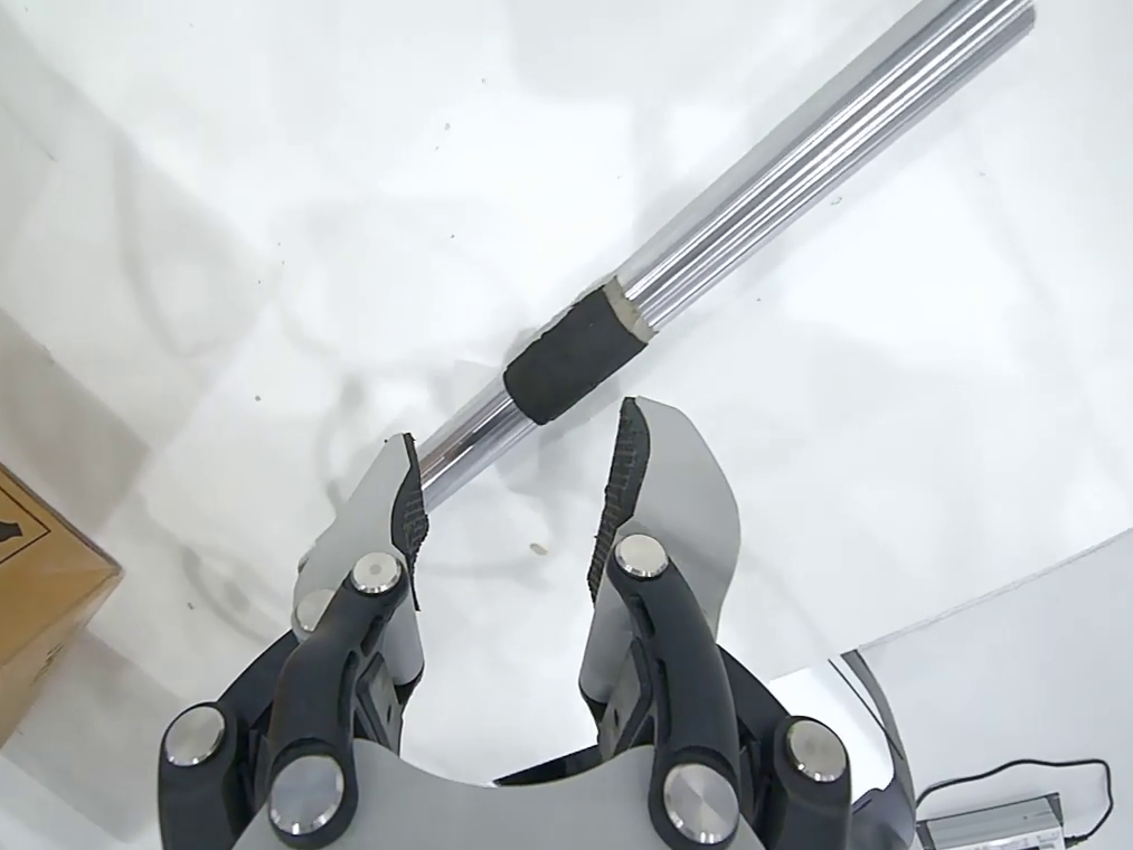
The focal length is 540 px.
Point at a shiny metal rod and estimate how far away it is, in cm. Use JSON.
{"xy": [787, 160], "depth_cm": 10.8}
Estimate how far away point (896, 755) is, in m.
0.530
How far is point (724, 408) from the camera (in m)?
0.140
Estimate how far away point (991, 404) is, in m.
0.126
